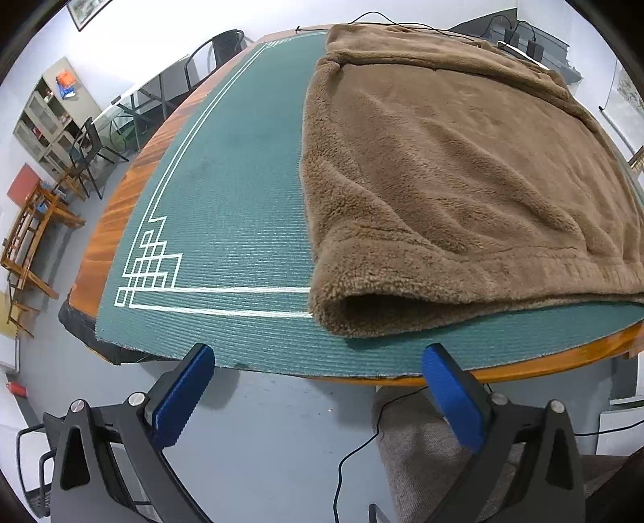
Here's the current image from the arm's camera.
**Question:** Can you tell if the spot at column 340, row 421 is more than 310 millimeters away from the camera?
A) No
B) Yes
**Answer:** B

**Question:** Which would the camera see as farther away: the spot at column 458, row 147 or the spot at column 358, row 423?
A) the spot at column 358, row 423
B) the spot at column 458, row 147
**Answer:** A

**Question:** Pick the farther one: the spot at column 200, row 468 or the spot at column 128, row 268.
A) the spot at column 200, row 468
B) the spot at column 128, row 268
**Answer:** A

